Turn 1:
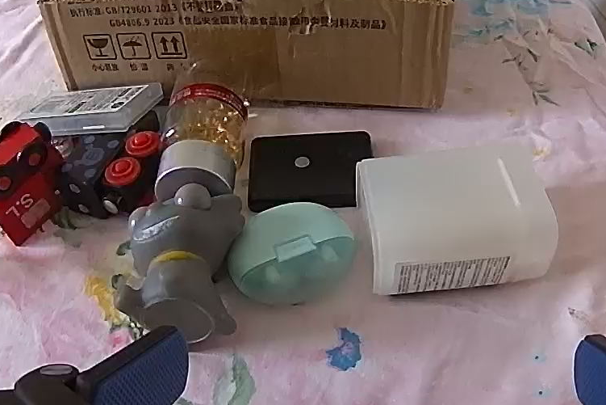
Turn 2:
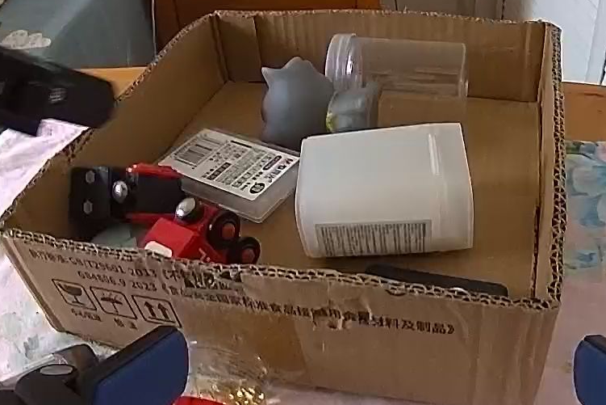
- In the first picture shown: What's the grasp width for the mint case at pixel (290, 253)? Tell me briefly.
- Looks like 5.9cm.
